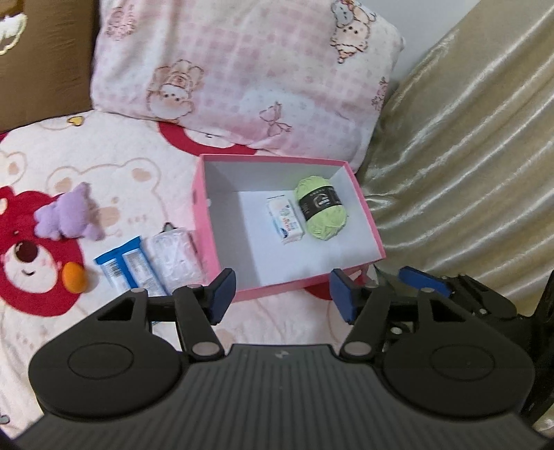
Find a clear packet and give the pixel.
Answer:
(173, 254)

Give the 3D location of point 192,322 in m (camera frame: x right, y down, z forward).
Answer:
(-0.027, 0.034, 0.071)

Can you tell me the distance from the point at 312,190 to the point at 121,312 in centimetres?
42.3

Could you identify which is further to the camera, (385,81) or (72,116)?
(385,81)

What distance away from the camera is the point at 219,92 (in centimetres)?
44.4

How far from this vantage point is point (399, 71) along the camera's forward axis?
2.251ft

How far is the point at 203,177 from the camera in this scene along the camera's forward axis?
1.115 feet

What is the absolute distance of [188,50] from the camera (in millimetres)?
375

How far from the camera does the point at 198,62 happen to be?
1.300ft

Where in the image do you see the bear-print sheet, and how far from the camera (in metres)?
(104,166), 0.380 metres

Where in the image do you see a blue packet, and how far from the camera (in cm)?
(125, 267), 32.0 cm

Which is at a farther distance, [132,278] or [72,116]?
[72,116]

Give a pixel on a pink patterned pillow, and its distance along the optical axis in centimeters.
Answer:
(239,76), 43.2 centimeters

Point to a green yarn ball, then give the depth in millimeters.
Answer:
(321,207), 462 millimeters

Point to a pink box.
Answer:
(203,225)

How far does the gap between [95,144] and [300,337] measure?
511mm

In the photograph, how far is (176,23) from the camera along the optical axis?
328 mm

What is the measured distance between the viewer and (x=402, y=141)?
0.775 meters

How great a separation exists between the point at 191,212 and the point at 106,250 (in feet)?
0.533

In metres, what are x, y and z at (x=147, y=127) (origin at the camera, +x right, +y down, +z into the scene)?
(-0.264, -0.171, 0.449)

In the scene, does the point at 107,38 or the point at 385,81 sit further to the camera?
the point at 385,81

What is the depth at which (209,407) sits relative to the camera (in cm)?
4.0

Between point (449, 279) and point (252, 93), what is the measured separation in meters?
0.445
